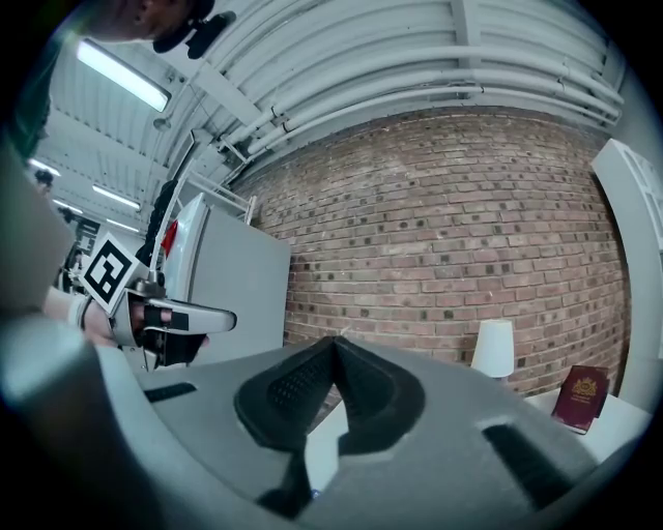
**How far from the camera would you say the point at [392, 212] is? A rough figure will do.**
about 754 millimeters

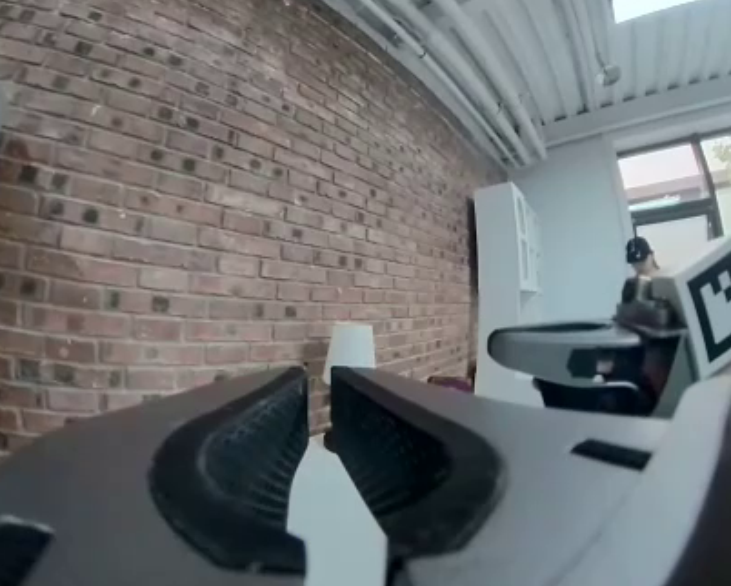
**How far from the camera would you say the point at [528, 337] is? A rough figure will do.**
about 188 millimeters

